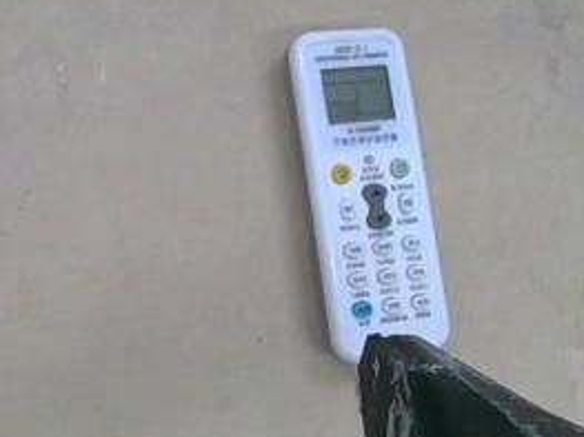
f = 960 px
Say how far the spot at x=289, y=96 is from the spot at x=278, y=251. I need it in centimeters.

6.5 centimetres

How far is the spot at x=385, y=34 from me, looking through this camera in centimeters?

39.7 centimetres

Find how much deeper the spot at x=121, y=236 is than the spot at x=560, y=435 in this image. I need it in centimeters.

25.8 centimetres

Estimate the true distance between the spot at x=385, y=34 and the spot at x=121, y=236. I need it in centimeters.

13.5 centimetres

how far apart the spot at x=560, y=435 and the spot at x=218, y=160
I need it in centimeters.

28.7 centimetres

